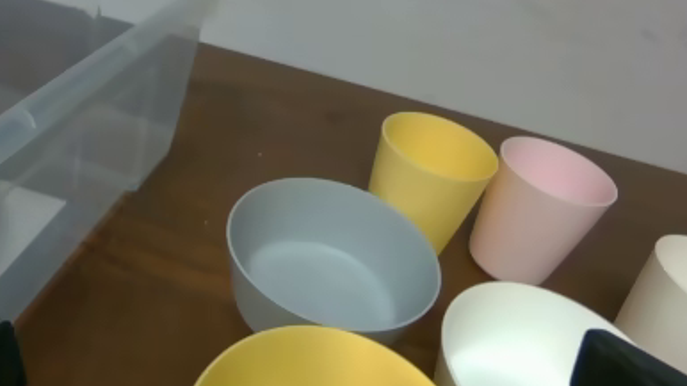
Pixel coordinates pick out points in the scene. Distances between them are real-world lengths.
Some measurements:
The straight-line distance between the point at [63, 43] and the point at [513, 337] is 35.8 centimetres.
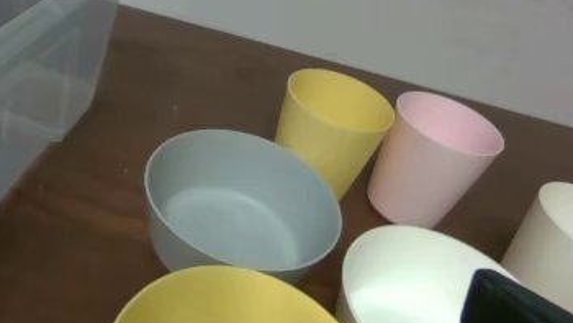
The straight-line distance between the point at [537, 238] and the point at [567, 164] is 30.0 centimetres.
